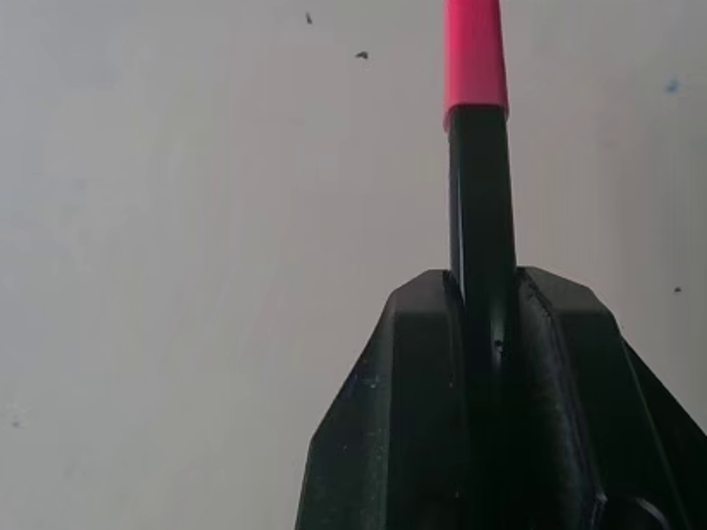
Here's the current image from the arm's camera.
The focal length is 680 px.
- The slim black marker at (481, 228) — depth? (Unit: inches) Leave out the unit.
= 3.5
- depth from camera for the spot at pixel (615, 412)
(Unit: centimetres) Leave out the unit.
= 6.2
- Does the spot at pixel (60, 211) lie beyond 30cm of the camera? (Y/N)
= N.
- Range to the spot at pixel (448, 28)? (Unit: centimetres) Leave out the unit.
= 10.7
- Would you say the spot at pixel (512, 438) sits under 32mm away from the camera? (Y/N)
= N.
